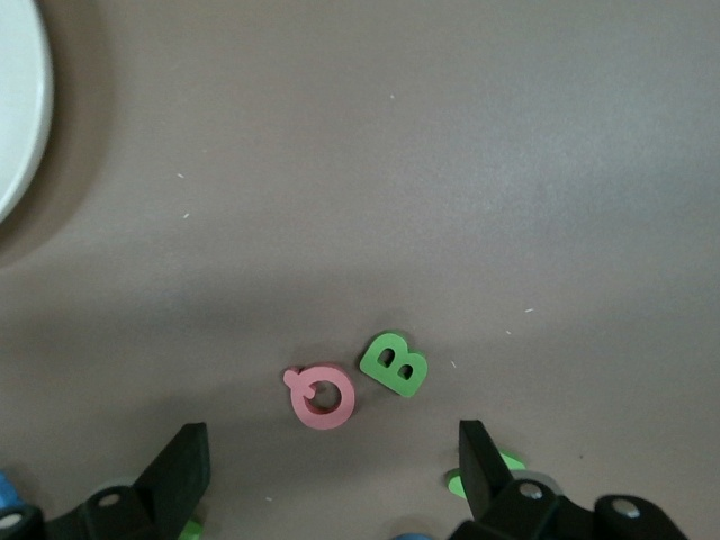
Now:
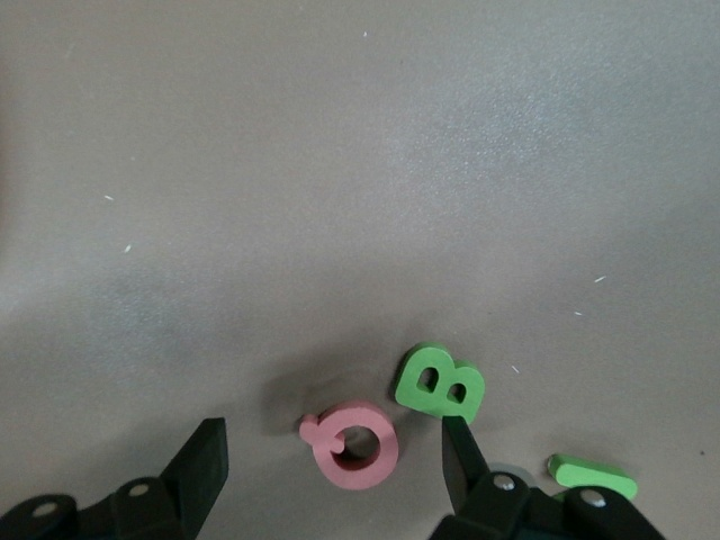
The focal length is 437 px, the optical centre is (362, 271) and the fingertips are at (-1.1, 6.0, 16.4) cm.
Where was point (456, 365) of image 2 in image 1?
[409, 351]
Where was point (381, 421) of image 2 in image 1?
[346, 381]
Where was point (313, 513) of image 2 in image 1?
[281, 442]
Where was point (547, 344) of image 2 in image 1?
[480, 351]
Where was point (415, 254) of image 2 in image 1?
[396, 264]
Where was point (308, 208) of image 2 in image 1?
[325, 214]
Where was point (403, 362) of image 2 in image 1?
[370, 341]
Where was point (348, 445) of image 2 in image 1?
[317, 394]
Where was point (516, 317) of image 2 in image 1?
[462, 326]
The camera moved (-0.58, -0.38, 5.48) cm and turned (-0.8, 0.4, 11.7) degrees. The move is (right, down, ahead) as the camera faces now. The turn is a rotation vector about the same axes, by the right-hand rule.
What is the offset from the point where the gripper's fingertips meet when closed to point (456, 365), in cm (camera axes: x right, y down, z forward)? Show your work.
In image 1: (409, 351)
Lens distortion: small
Without the rotation = (409, 351) rotated by (0.8, -0.4, -11.7) degrees = (420, 334)
Shift in x = 420 − 456 = -36 px
Pixels from centre = 420 − 362 = 58 px
Depth = (focal length × move right − pixels from centre × move ahead) / shift = (437 × (-0.58) − 58 × 5.48) / (-36) = (-253.46 − 317.84) / (-36) = -571.3 / (-36) = 15.9 cm
Right of the camera = (x − centre x) × depth / focal length = (456 − 362) × 15.9 / 437 = 3.4 cm
Down from the camera = (y − centre y) × depth / focal length = (365 − 271) × 15.9 / 437 = 3.4 cm
Offset = (right, down, depth) − fingertips = (3.4, 3.4, 15.9) − (-1.1, 6.0, 16.4) = (4.5, -2.6, -0.5) cm
Would the fingertips close on that exact spot? no
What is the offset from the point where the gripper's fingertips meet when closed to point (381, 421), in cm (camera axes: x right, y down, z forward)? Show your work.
In image 1: (346, 381)
Lens distortion: small
Without the rotation = (346, 381) rotated by (0.8, -0.4, -11.7) degrees = (365, 376)
Shift in y = 376 − 421 = -45 px
Pixels from centre = 376 − 271 = 105 px
Depth = (focal length × move down − pixels from centre × move ahead) / shift = (437 × (-0.38) − 105 × 5.48) / (-45) = (-166.06 − 575.4) / (-45) = -741.46 / (-45) = 16.5 cm
Right of the camera = (x − centre x) × depth / focal length = (381 − 362) × 16.5 / 437 = 0.7 cm
Down from the camera = (y − centre y) × depth / focal length = (421 − 271) × 16.5 / 437 = 5.7 cm
Offset = (right, down, depth) − fingertips = (0.7, 5.7, 16.5) − (-1.1, 6.0, 16.4) = (1.8, -0.3, 0.1) cm
Would the fingertips close on that exact spot? yes
